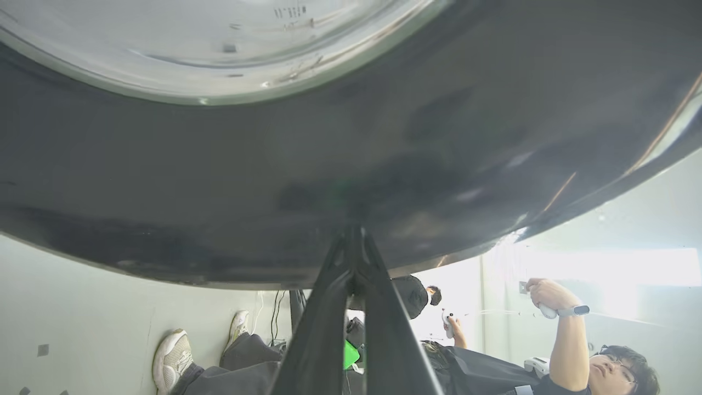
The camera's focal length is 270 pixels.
Query: Taking depth into account, what's the distance between point (x=147, y=362) and point (x=57, y=340)?
A. 23 centimeters
B. 38 centimeters
C. 60 centimeters
Result: A
Query: distance camera point (x=136, y=379)
A. 17 centimeters
B. 59 centimeters
C. 31 centimeters
Result: B
Query: which one is more distant point (x=147, y=362) or point (x=57, y=340)
A. point (x=147, y=362)
B. point (x=57, y=340)
Result: A
Query: depth from camera for point (x=111, y=330)
A. 38 centimeters
B. 55 centimeters
C. 82 centimeters
Result: B
Query: camera to point (x=109, y=333) distance pls
A. 55 centimeters
B. 122 centimeters
C. 37 centimeters
D. 82 centimeters
Result: A
